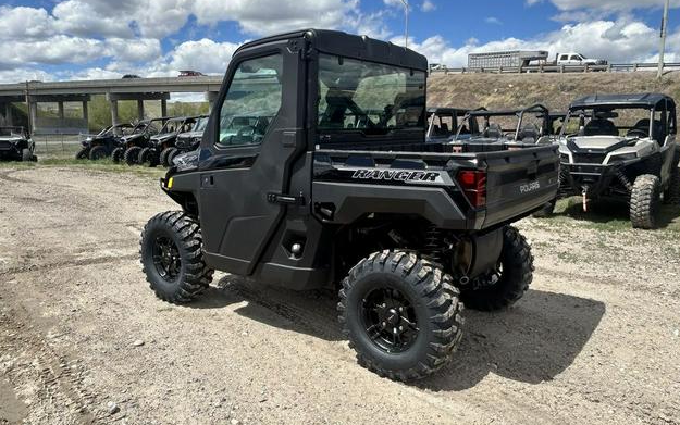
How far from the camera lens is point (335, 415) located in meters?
3.29

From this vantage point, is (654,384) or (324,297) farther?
(324,297)

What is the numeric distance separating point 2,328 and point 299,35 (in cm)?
348

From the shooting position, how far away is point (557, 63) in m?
42.4

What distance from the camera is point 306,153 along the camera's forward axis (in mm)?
4007

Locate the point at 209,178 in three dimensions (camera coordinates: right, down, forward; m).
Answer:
(-1.11, -0.29, 4.65)

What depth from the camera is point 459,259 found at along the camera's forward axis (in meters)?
4.26

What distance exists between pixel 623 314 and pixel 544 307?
69cm

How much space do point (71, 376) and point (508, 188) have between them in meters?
3.24

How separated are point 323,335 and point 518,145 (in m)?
2.45

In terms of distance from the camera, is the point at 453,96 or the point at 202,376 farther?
the point at 453,96

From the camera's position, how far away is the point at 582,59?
142 ft

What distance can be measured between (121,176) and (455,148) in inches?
562

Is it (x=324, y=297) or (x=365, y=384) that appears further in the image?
(x=324, y=297)

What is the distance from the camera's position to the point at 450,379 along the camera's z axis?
3735 millimetres

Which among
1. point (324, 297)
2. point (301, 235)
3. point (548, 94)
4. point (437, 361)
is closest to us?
point (437, 361)

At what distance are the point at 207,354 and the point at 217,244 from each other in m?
0.98

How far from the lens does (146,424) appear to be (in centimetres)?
319

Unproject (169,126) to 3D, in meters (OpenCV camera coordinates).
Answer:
(-6.97, -3.51, 22.41)

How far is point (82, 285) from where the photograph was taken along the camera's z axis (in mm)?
5848

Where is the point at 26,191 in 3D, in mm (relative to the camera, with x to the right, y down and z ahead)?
(-7601, -501, 13385)

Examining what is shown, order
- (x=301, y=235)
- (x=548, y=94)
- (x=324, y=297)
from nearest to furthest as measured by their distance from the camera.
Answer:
1. (x=301, y=235)
2. (x=324, y=297)
3. (x=548, y=94)

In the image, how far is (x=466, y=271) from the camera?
4266 millimetres
